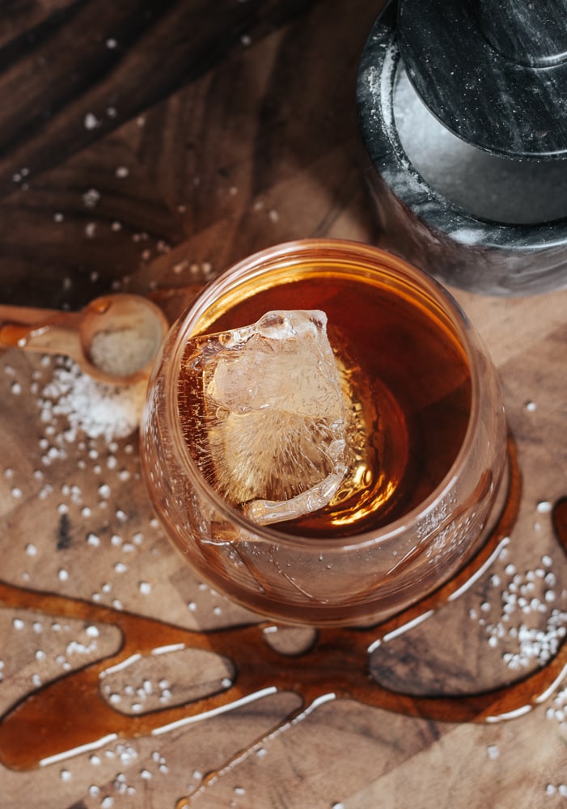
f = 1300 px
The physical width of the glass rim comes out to 7.2 cm.
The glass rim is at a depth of 31.5 cm.
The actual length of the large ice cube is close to 4.9 cm.
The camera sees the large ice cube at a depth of 31.3 cm.
